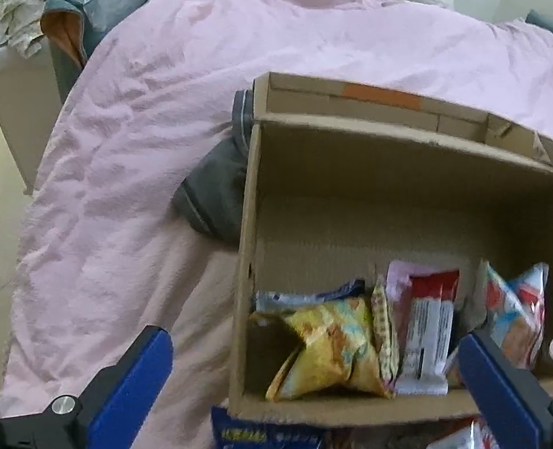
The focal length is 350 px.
Input: Give me the direct distance from the yellow bag at pixel [335, 351] to the point at [386, 176].
Output: 14.1 cm
Input: Estimate how far the dark grey garment at pixel [213, 192] lies from the point at [464, 102] in the physical scene.
Output: 49.4 cm
Input: Is the yellow bag at pixel [335, 351] nearer than 10 cm to the camera or not? True or false?
Output: false
Input: Depth of the point at [143, 28] minus depth of the dark grey garment at pixel [213, 192]?
Output: 7.7 cm
Input: depth of the point at [197, 176]
Output: 34.2 cm
Input: Is distance camera to the point at [386, 176] smaller than 20 cm? True or false?
Output: false
Input: From the camera, how far is the point at [464, 102]?
Output: 54.8 cm
